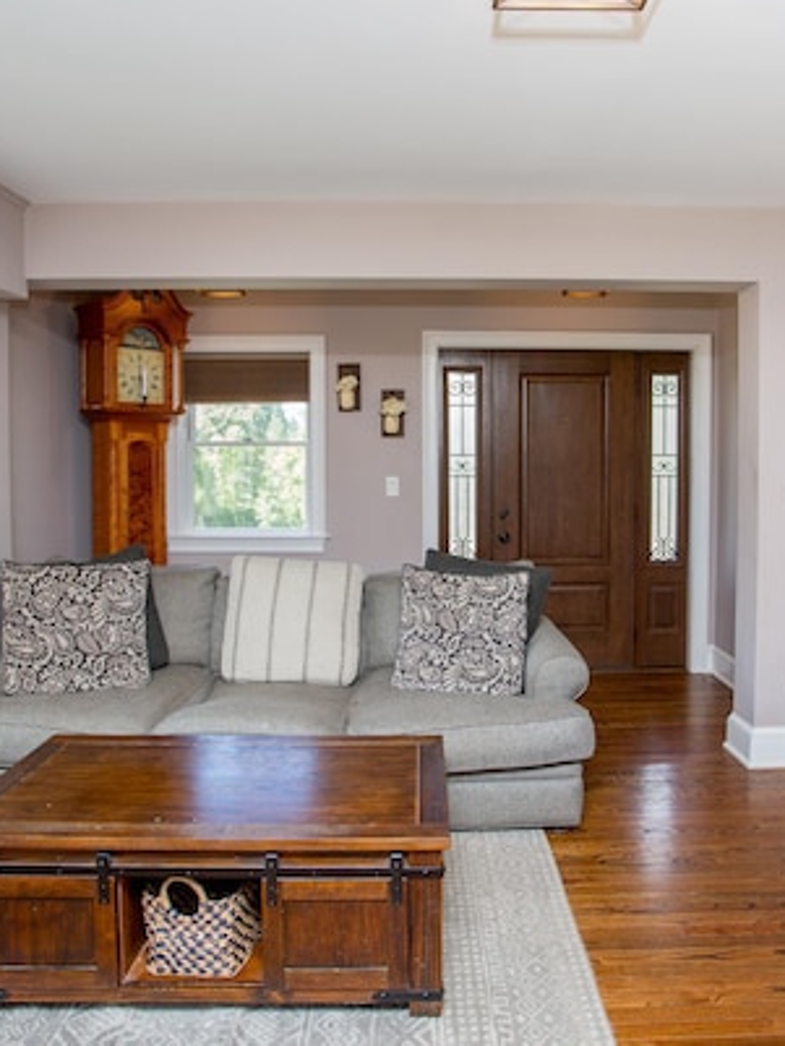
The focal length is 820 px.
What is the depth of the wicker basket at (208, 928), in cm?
189.3
